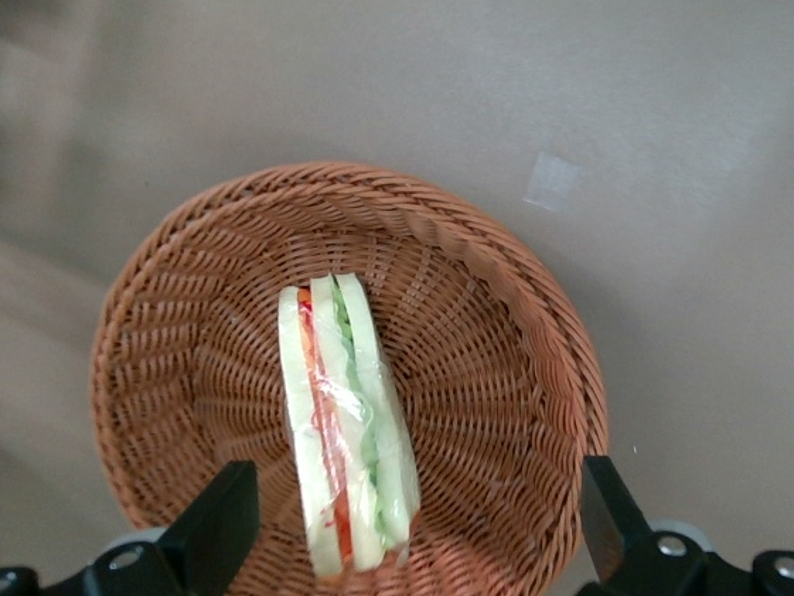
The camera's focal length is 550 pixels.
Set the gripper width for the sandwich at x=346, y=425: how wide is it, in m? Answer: 0.054
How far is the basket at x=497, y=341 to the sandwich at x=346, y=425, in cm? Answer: 10.8
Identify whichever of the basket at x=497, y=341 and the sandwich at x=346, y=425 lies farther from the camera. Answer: basket
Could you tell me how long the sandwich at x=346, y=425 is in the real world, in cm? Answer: 15.1
